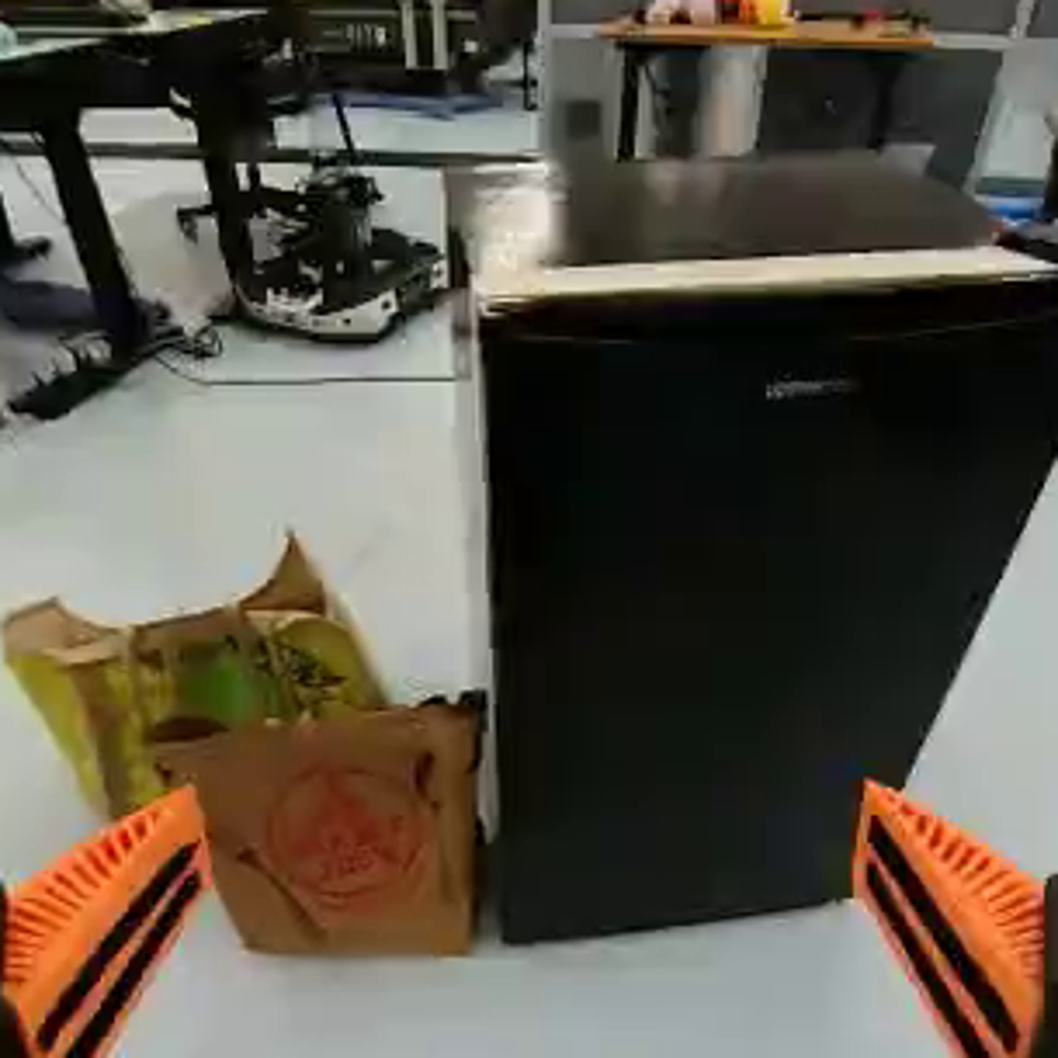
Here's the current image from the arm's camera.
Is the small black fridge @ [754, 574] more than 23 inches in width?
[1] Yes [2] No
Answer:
[2]
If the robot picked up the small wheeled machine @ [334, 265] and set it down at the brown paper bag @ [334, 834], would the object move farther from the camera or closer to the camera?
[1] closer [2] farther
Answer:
[1]
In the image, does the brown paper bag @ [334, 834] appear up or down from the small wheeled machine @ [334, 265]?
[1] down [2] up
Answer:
[1]
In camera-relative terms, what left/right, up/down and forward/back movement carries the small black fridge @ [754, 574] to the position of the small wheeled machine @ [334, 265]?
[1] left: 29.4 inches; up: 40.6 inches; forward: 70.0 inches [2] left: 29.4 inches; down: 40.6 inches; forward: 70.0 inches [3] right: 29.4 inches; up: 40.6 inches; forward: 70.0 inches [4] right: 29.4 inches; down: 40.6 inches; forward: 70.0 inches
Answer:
[1]
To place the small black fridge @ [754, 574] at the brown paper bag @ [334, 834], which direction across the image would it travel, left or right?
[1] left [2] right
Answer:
[1]
